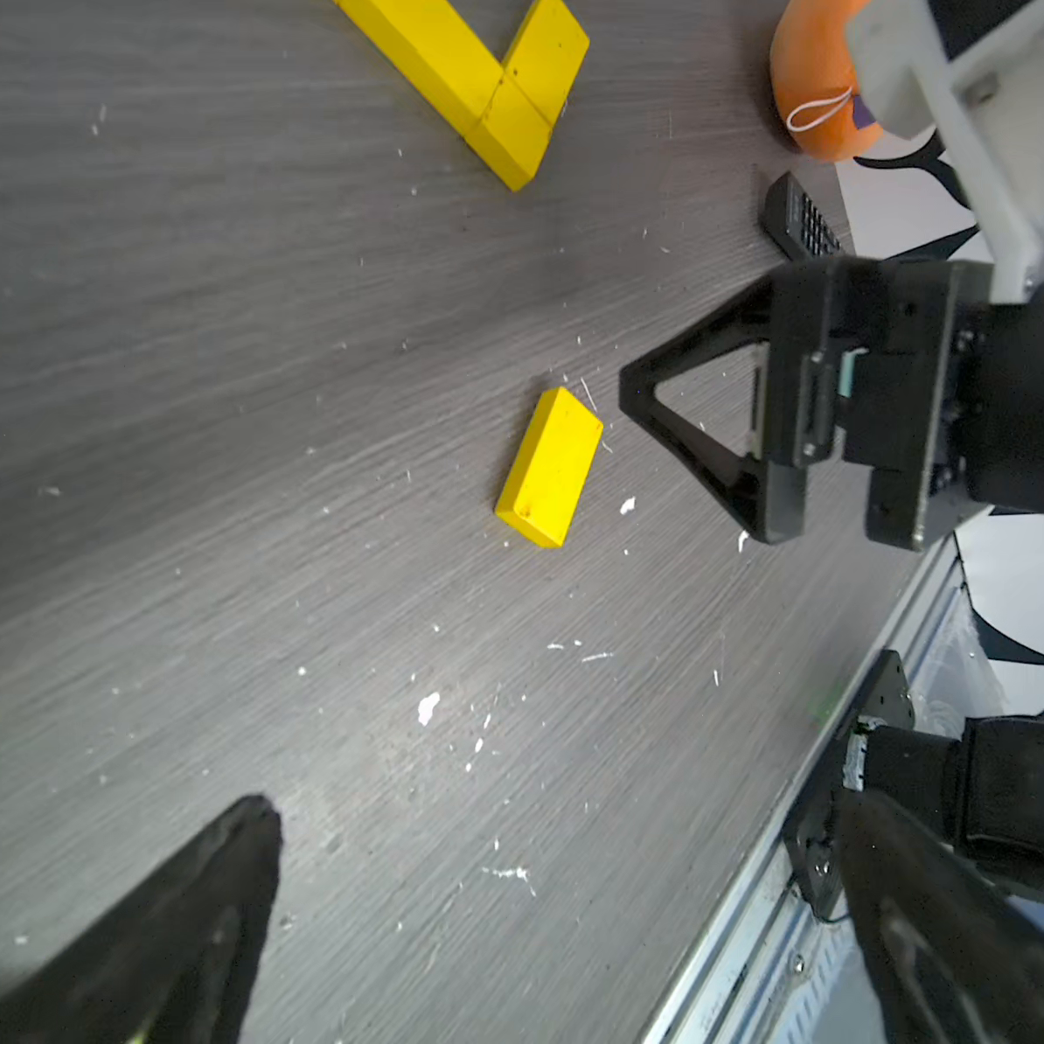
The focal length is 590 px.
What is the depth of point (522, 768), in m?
0.247
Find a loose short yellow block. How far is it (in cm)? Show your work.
Pixel: (550, 468)
Edge pixels: (525, 536), (576, 398)
Size in pixels = √((576 − 525)² + (536 − 398)²) = 147 px
Physical size ≈ 6.4 cm
Distance = focal length × physical size / size in pixels = 590 × 6.4 / 147 = 25.7 cm
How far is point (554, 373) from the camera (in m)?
0.278
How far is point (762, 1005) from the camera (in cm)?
33.7
